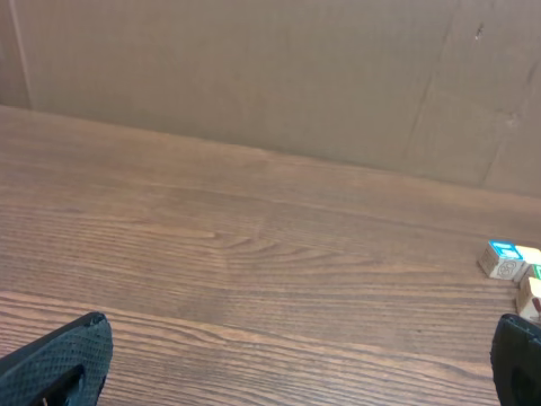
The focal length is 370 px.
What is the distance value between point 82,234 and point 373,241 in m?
0.313

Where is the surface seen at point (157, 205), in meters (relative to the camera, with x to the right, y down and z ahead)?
(-0.131, 0.003, 0.436)

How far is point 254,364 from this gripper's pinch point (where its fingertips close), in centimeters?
19.6

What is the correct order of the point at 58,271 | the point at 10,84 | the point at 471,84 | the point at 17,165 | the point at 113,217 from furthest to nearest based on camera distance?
the point at 10,84 > the point at 471,84 > the point at 17,165 > the point at 113,217 > the point at 58,271

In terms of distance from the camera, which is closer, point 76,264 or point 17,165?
point 76,264

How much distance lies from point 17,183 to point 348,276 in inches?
15.44

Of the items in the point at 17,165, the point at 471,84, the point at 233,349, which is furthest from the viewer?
the point at 471,84

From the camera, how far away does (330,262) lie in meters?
0.384

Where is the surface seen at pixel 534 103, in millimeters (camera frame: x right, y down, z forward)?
(406, -153, 529)

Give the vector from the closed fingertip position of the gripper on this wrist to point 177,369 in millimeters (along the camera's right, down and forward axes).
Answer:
(-71, 84, 167)

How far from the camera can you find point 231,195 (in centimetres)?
47.8

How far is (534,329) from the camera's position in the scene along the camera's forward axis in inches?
2.98

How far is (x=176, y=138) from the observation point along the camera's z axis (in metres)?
0.615

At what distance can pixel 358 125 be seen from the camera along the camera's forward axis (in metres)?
0.588

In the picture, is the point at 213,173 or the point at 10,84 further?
the point at 10,84

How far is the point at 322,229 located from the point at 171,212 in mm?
177

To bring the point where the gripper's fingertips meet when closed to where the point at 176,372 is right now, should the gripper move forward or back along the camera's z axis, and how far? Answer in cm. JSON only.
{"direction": "forward", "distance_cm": 16.5}

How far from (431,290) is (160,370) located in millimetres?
265

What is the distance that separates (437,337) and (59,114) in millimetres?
672

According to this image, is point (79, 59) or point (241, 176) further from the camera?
point (79, 59)

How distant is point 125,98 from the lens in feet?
2.060

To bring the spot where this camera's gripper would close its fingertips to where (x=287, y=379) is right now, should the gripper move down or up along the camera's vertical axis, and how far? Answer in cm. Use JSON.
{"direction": "down", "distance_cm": 9.4}

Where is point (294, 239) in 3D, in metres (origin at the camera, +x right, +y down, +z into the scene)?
(0.028, 0.041, 0.413)

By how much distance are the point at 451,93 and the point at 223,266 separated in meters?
0.436

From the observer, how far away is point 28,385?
66 millimetres

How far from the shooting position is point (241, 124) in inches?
24.32

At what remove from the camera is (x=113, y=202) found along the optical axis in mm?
432
